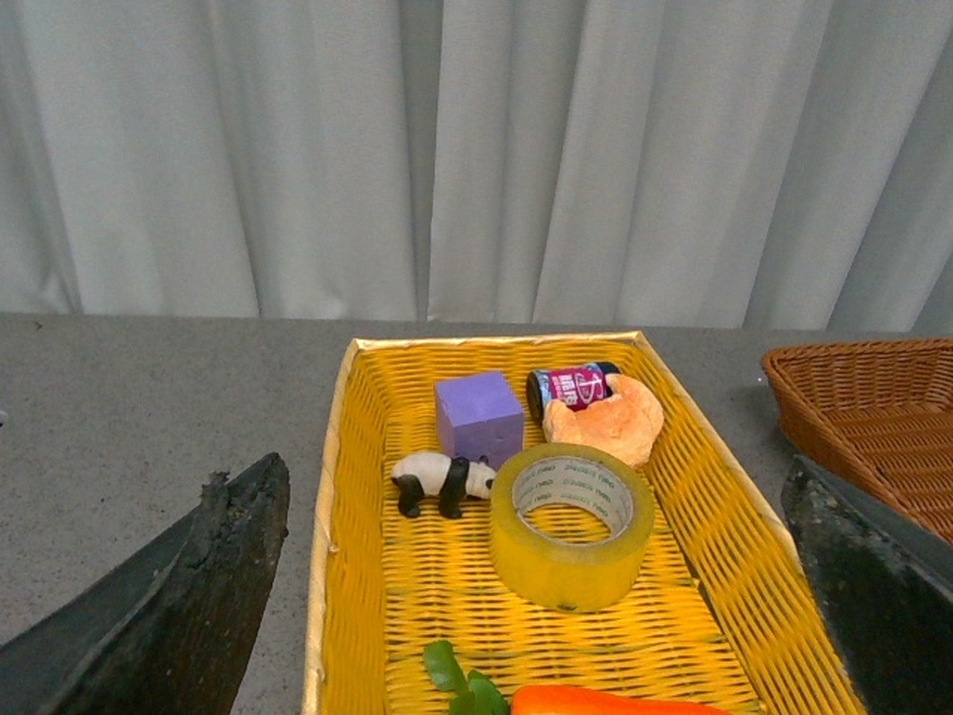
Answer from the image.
Would a leftward sideways sweep of the gripper, in the camera's view, be the direction that could clip the tape?
=> no
If you had to point to where the yellow tray near column 716, row 626 isn't, would you point left or right of centre?
=> left
